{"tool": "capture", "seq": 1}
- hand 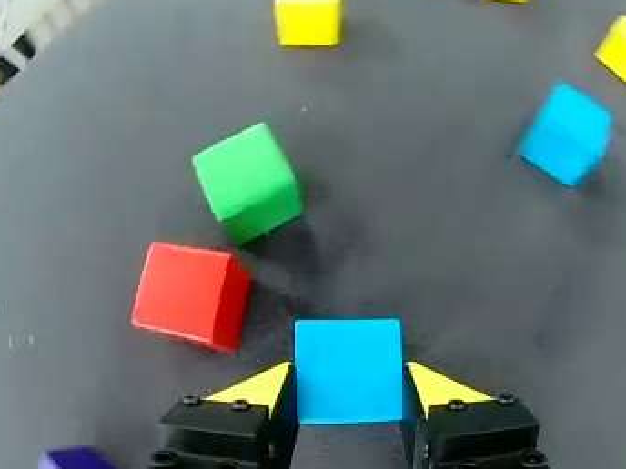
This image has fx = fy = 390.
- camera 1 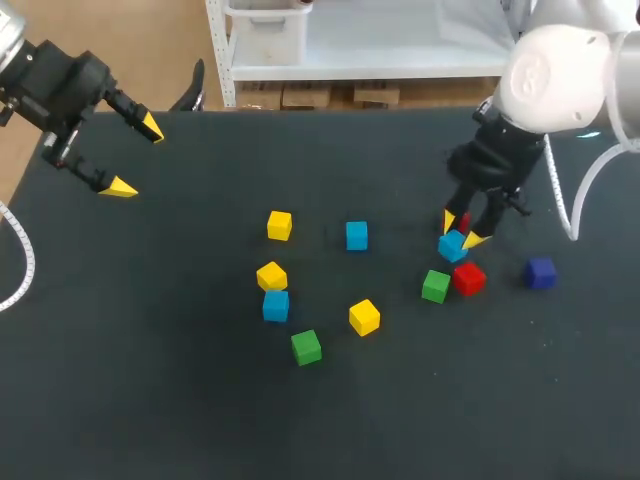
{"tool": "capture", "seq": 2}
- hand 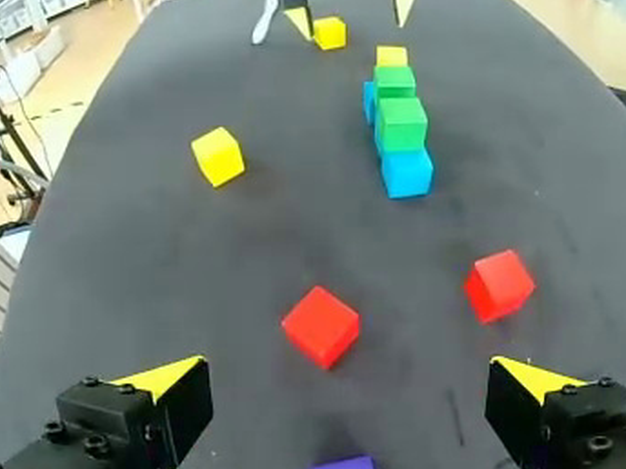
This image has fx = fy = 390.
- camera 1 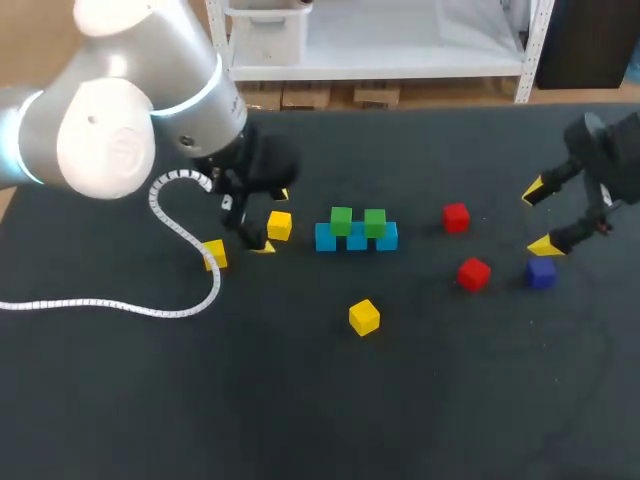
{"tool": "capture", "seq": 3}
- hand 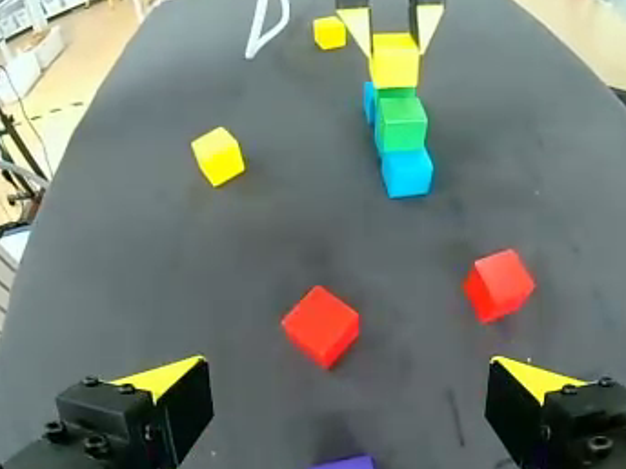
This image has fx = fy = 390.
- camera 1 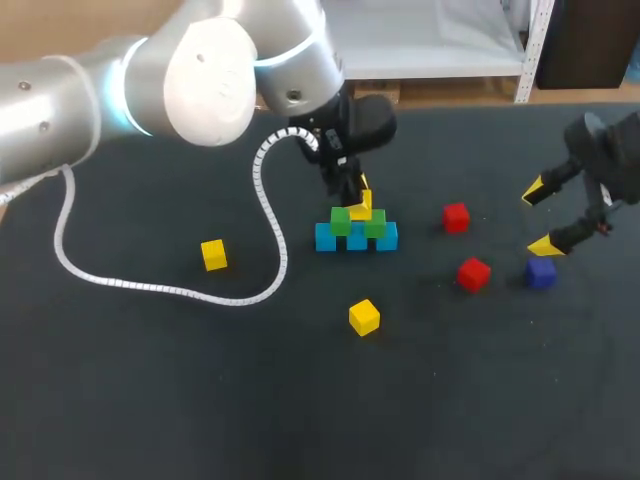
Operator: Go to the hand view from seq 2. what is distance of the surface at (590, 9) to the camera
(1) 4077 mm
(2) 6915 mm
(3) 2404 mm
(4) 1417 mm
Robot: (3)
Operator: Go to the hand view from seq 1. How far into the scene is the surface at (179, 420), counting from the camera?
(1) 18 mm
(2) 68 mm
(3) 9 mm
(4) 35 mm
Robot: (2)
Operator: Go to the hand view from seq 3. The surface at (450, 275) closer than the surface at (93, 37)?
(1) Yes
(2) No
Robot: (1)
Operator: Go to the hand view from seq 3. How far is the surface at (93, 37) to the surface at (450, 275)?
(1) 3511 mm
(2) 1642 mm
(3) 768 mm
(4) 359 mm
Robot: (1)
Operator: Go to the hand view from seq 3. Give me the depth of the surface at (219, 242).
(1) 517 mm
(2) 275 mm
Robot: (2)
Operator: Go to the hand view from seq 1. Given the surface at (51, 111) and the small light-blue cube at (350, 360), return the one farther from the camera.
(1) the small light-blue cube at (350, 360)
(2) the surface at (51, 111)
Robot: (2)
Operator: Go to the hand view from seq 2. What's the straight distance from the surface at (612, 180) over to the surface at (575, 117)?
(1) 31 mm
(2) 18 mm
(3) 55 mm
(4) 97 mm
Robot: (4)
